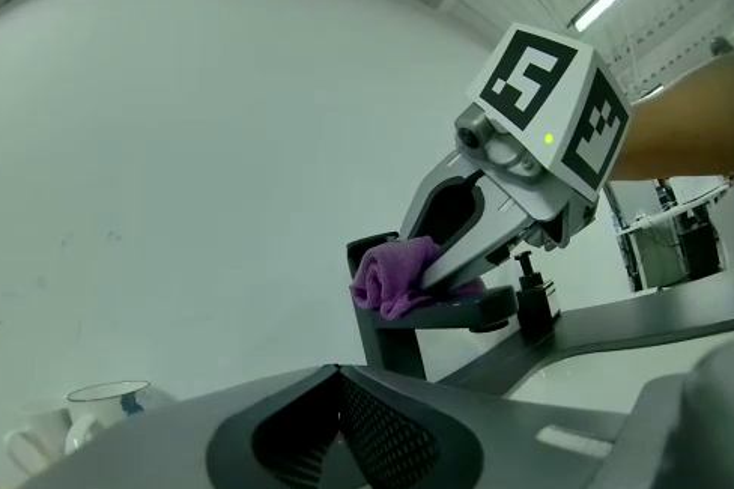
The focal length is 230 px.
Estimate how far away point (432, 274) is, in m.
0.155
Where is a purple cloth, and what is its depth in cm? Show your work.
Pixel: (390, 270)
Opposite edges: (390, 242), (404, 313)
Span in the image = √((404 − 390)² + (313 − 242)²) = 72 px
Real span ≈ 5.2 cm
Depth = focal length × real span ÷ span in the image = 230 × 5.2 ÷ 72 = 16.6 cm
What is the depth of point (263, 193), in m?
0.262
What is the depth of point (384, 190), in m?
0.326
